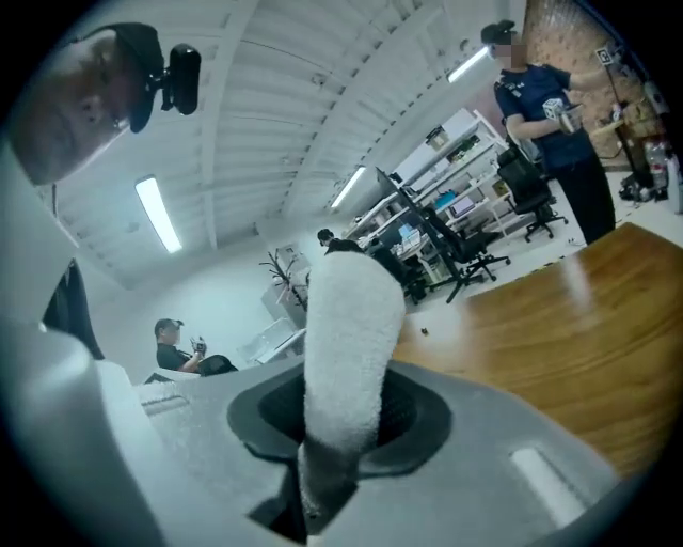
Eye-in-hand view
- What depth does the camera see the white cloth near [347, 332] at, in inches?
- approx. 3.0in
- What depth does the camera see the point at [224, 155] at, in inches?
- approx. 53.1in
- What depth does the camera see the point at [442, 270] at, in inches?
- approx. 101.7in
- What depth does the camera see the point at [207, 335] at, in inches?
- approx. 75.0in
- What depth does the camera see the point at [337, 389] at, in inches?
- approx. 2.9in
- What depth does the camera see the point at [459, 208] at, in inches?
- approx. 87.0in
